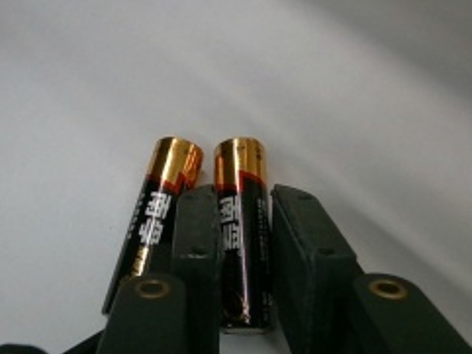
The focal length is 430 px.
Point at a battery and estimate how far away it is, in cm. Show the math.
Location: (239, 151)
Opposite edges: (239, 137), (248, 333)
Size in pixels = √((248 - 239)² + (333 - 137)²) = 196 px
Physical size ≈ 4.3 cm
Depth = focal length · physical size / size in pixels = 430 · 4.3 / 196 = 9.4 cm
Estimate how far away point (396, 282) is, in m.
0.07
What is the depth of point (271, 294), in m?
0.09
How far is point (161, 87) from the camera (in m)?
0.14
